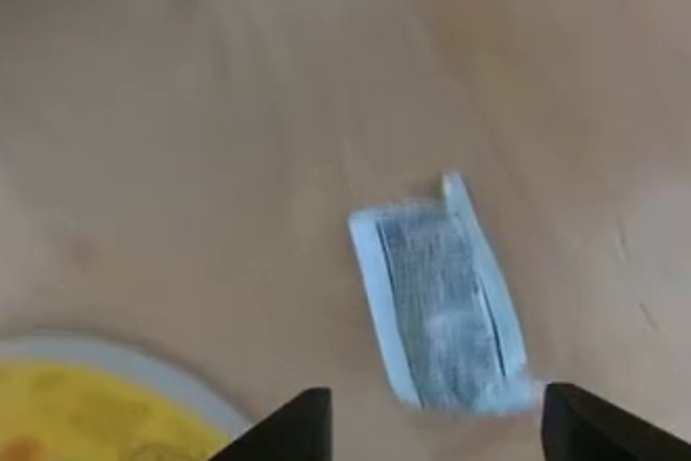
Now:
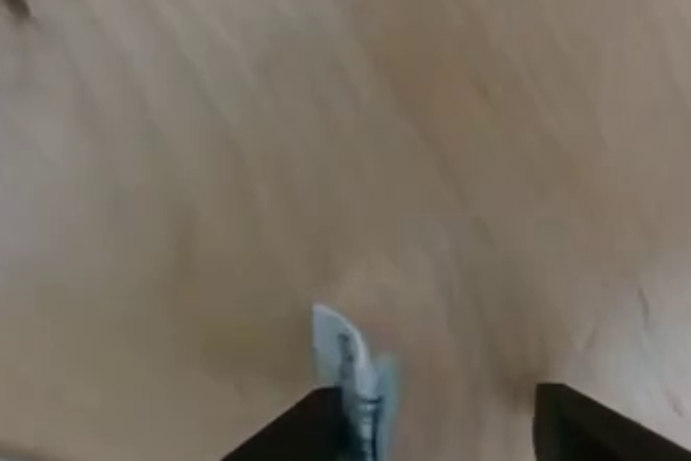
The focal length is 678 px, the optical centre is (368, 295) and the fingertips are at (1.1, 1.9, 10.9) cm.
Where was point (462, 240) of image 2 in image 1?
[487, 166]
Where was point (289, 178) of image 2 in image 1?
[362, 109]
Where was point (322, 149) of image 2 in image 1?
[388, 88]
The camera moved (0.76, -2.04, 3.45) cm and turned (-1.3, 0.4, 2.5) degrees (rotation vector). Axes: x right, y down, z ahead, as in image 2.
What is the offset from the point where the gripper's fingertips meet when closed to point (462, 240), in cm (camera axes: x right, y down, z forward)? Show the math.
In image 1: (487, 166)
Lens distortion: small
Corrected for the turn = (487, 166) rotated by (1.3, -0.4, -2.5) degrees = (477, 145)
Shift in y = 145 - 240 = -95 px
Pixels from centre = 145 - 295 = -150 px
Depth = (focal length · move down - pixels from centre · move ahead) / shift = (678 · (-2.04) - (-150) · 3.45) / (-95) = (-1383.12 - (-517.5)) / (-95) = -865.62 / (-95) = 9.1 cm
Right of the camera = (x - centre x) · depth / focal length = (462 - 368) · 9.1 / 678 = 1.3 cm
Down from the camera = (y - centre y) · depth / focal length = (240 - 295) · 9.1 / 678 = -0.7 cm
Offset = (right, down, depth) - fingertips = (1.3, -0.7, 9.1) - (1.1, 1.9, 10.9) = (0.2, -2.6, -1.8) cm
If I closed now, would that point be between the fingertips? no
